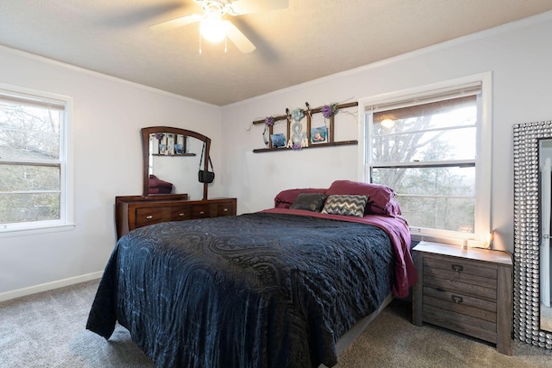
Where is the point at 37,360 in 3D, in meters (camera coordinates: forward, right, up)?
(1.75, -1.56, -1.15)

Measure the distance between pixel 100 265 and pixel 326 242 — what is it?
310cm

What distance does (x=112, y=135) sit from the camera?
11.1 ft

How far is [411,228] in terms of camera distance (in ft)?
9.14

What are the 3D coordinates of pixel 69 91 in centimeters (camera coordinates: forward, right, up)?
(302, -234, 105)

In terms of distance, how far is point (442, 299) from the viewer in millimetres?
2150

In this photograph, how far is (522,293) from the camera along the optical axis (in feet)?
6.65

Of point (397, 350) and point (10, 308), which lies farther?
point (10, 308)

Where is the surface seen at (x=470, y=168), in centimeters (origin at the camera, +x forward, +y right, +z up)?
(251, 179, 15)

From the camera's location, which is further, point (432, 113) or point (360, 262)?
point (432, 113)

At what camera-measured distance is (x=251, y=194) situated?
4286mm

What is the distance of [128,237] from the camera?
6.22ft

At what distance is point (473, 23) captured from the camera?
7.40 ft

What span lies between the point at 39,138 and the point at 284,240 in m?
3.11

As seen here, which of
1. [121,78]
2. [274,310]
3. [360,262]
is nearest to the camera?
[274,310]

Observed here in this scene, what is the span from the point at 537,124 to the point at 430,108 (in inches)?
33.7

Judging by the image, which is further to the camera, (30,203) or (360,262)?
(30,203)

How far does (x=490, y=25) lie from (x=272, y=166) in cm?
274

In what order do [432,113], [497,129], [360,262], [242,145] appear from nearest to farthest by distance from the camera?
[360,262] → [497,129] → [432,113] → [242,145]

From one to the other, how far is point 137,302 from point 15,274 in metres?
2.06

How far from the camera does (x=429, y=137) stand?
2743 millimetres

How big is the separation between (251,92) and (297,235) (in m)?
2.84

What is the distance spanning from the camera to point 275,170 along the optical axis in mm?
3958
